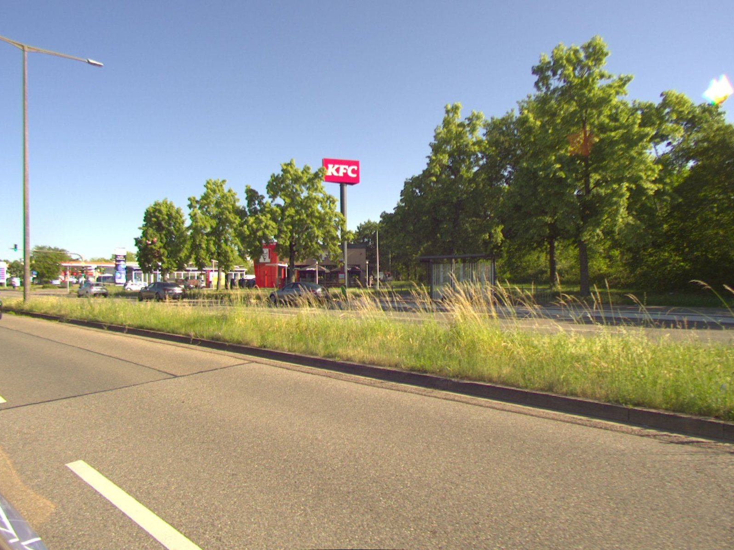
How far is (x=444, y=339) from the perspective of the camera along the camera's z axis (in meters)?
8.24

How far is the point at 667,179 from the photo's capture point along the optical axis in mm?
21714

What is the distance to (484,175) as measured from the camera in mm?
29529

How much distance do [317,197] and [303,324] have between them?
28.3 m

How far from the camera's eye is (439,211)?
1102 inches

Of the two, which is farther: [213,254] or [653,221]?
[213,254]

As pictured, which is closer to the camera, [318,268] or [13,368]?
[13,368]

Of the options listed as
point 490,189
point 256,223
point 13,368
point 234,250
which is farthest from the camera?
point 234,250

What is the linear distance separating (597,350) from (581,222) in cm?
2033

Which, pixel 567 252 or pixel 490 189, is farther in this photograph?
pixel 567 252

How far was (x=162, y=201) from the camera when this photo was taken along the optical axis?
184ft

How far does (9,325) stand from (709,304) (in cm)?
2736

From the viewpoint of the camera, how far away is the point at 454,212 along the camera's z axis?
2916 cm

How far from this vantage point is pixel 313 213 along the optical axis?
38.9m

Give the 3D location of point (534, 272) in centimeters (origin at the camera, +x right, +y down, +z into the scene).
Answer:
(1764, -33, 4883)

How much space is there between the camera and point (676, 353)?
19.0ft

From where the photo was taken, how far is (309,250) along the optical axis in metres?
43.7

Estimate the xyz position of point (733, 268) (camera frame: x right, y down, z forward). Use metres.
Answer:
(19.51, -0.32, 24.85)

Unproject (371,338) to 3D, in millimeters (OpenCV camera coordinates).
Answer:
(72, 1107, 8181)

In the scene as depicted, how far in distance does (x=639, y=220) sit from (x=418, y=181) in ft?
44.9

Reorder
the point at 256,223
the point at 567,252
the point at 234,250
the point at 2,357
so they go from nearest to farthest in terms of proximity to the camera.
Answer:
1. the point at 2,357
2. the point at 256,223
3. the point at 567,252
4. the point at 234,250

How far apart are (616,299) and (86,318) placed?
22.9m

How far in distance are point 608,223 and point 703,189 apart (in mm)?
8605
